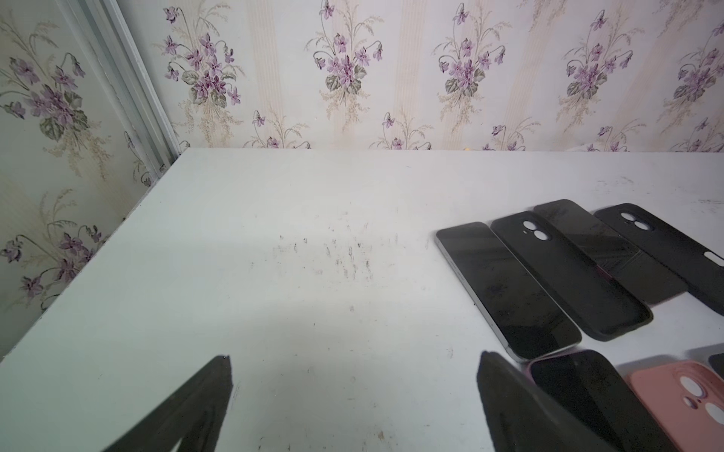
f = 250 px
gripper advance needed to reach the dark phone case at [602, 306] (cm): 12
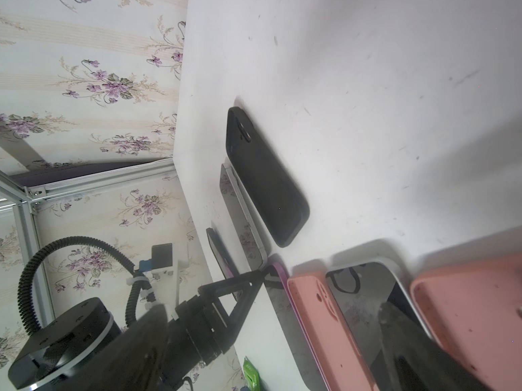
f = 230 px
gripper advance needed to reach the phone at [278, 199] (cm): 14
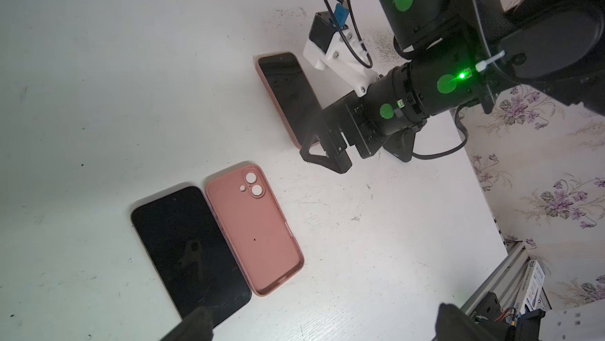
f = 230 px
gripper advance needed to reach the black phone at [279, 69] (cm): 35
